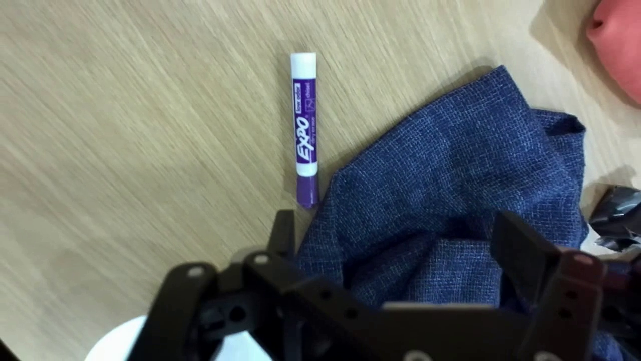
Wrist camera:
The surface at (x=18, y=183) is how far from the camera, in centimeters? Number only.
27.7
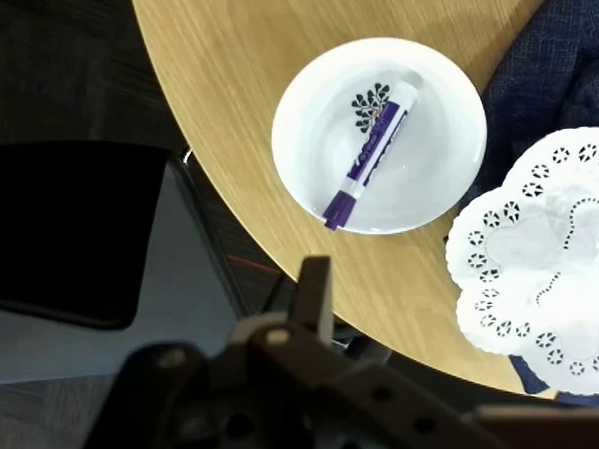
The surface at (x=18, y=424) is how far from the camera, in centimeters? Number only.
181.1
